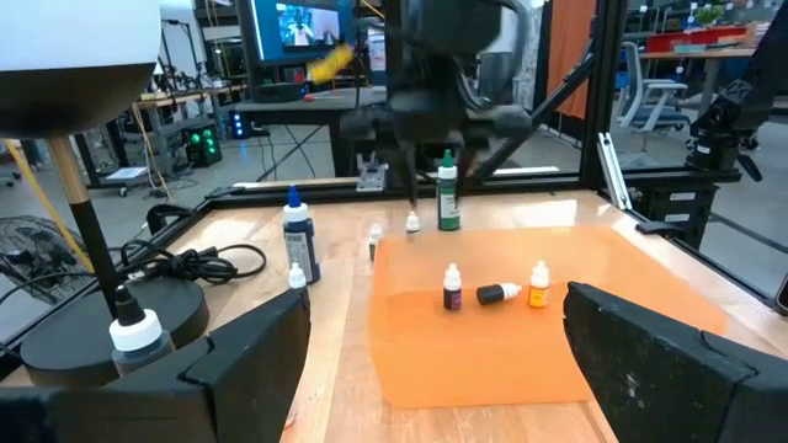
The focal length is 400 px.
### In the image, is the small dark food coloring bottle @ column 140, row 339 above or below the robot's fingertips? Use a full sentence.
In the image, the small dark food coloring bottle @ column 140, row 339 is below the robot's fingertips.

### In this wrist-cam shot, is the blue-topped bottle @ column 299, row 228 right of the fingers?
No

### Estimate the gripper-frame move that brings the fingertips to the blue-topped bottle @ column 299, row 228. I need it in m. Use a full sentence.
Measured from the fingertips in the gripper's frame, the blue-topped bottle @ column 299, row 228 lies 0.122 metres left, 0.102 metres down and 0.327 metres forward.

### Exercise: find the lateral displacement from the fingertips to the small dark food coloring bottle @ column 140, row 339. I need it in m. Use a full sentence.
The left/right displacement of the small dark food coloring bottle @ column 140, row 339 relative to the tool tip is 0.169 metres left.

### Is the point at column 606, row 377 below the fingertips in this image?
Yes.

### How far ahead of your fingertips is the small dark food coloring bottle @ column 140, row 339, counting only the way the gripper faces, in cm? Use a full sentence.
Moving straight along its axis, the tool tip reaches the level of the small dark food coloring bottle @ column 140, row 339 after 10.8 centimetres.

